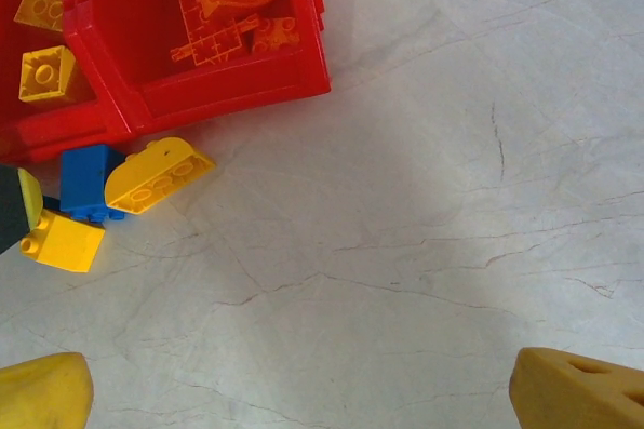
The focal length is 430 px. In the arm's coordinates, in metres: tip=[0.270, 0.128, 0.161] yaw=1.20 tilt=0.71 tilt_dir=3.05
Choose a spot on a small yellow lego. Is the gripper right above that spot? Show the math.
Small yellow lego: pixel (64, 244)
Going straight down, the gripper lands at: (362, 333)
Gap right in the picture: about -0.184 m
Gap up in the picture: about 0.056 m
Picture right, in the arm's axes = (cos(yaw), sin(yaw)) = (cos(1.20), sin(1.20)) = (0.362, 0.932)
Picture up, in the arm's axes = (-sin(yaw), cos(yaw)) = (-0.932, 0.362)
Move = gap right * picture right + gap up * picture up = -0.184 * (0.362, 0.932) + 0.056 * (-0.932, 0.362) = (-0.119, -0.151) m
New position = tip + move = (0.270, 0.128) + (-0.119, -0.151) = (0.151, -0.023) m
Length of the move = sqrt((-0.119)^2 + (-0.151)^2) = 0.192 m
Lined up (within 0.02 m)? 0.192 >= 0.02, so no
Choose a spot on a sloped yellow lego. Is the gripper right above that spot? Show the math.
Sloped yellow lego: pixel (152, 174)
Going straight down, the gripper lands at: (362, 333)
Gap right in the picture: about -0.114 m
Gap up in the picture: about 0.092 m
Picture right, in the arm's axes = (cos(yaw), sin(yaw)) = (cos(1.20), sin(1.20)) = (0.362, 0.932)
Picture up, in the arm's axes = (-sin(yaw), cos(yaw)) = (-0.932, 0.362)
Move = gap right * picture right + gap up * picture up = -0.114 * (0.362, 0.932) + 0.092 * (-0.932, 0.362) = (-0.127, -0.073) m
New position = tip + move = (0.270, 0.128) + (-0.127, -0.073) = (0.143, 0.055) m
Length of the move = sqrt((-0.127)^2 + (-0.073)^2) = 0.146 m
Lined up (within 0.02 m)? 0.146 >= 0.02, so no
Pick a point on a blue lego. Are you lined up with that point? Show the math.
Blue lego: pixel (85, 166)
Going straight down, the gripper lands at: (362, 333)
Gap right in the picture: about -0.162 m
Gap up in the picture: about 0.101 m
Picture right, in the arm's axes = (cos(yaw), sin(yaw)) = (cos(1.20), sin(1.20)) = (0.362, 0.932)
Picture up, in the arm's axes = (-sin(yaw), cos(yaw)) = (-0.932, 0.362)
Move = gap right * picture right + gap up * picture up = -0.162 * (0.362, 0.932) + 0.101 * (-0.932, 0.362) = (-0.153, -0.114) m
New position = tip + move = (0.270, 0.128) + (-0.153, -0.114) = (0.117, 0.014) m
Length of the move = sqrt((-0.153)^2 + (-0.114)^2) = 0.191 m
Lined up (within 0.02 m)? 0.191 >= 0.02, so no
